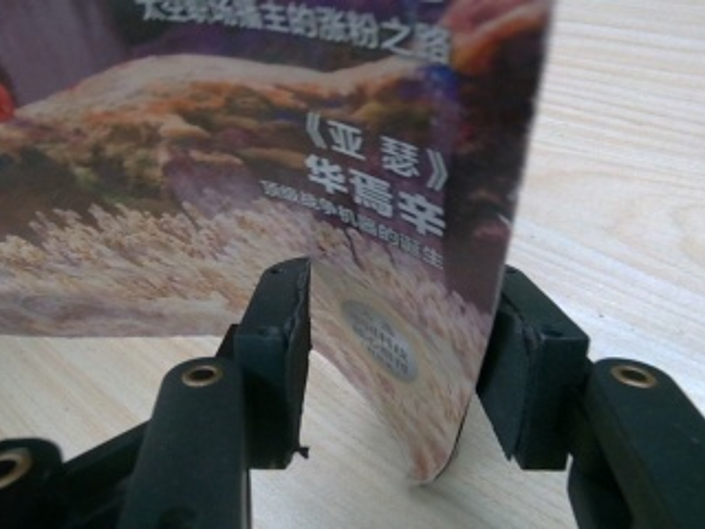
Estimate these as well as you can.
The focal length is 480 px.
1. Camera distance of the cover seen at (x=210, y=221)? In cm, please. No need to be exact. Number only.
10
2. Tell me which of the spot at pixel (x=142, y=197) and the spot at pixel (x=589, y=93) is more distant from the lens.
spot at pixel (x=589, y=93)
3. Judging from the image, how far is the spot at pixel (x=635, y=195) from the cover seen at (x=210, y=221)? In cm, please. No need to be exact. Number only.
15
4. Say the depth of the spot at pixel (x=289, y=173). In cm, please. No need to be exact. Number only.
8
5. What's the distance from my viewpoint to the spot at pixel (x=128, y=232)? In cm, please. No need to be exact. Number only.
11
6. If you stretched a string from the spot at pixel (x=142, y=197) straight to the spot at pixel (x=289, y=173), how long would it be? In cm, please. No need to be exact. Number only.
4
